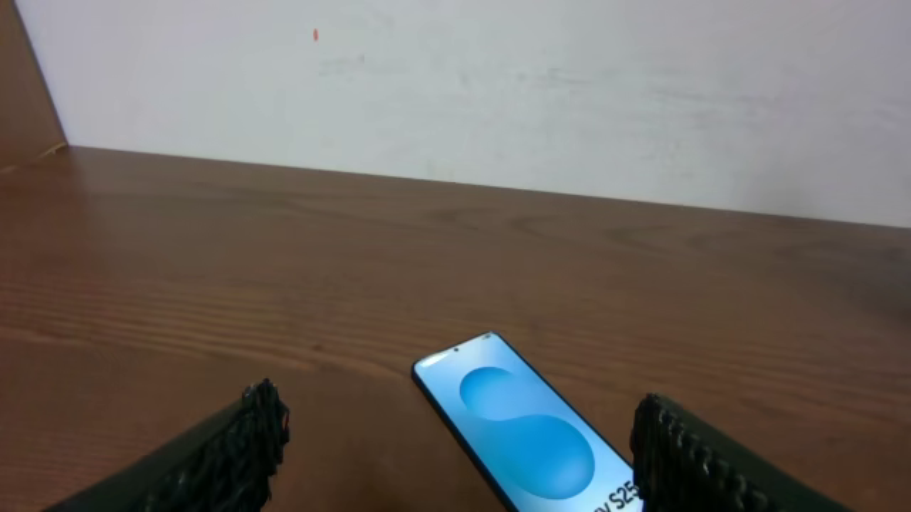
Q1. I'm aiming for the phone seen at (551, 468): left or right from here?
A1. Right

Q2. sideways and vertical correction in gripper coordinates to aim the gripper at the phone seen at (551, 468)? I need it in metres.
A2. Right: 0.053 metres and down: 0.149 metres

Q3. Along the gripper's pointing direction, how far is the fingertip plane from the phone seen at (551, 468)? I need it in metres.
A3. 0.110 metres

